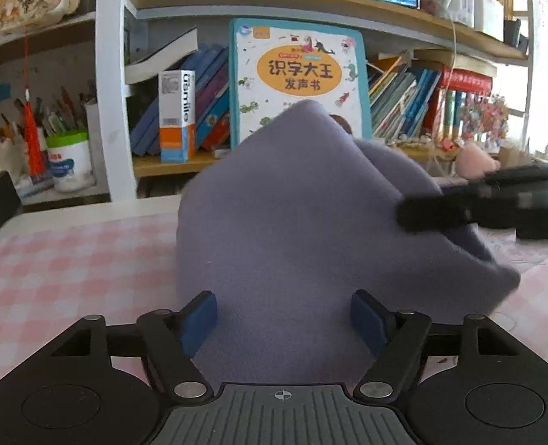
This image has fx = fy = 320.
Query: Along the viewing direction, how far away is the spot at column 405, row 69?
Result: approx. 57.0 cm
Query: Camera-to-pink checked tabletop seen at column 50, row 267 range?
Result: approx. 27.7 cm
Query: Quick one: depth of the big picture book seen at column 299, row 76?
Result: approx. 47.3 cm
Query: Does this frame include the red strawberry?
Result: nope
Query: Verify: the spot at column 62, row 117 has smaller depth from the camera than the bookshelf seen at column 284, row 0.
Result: nope
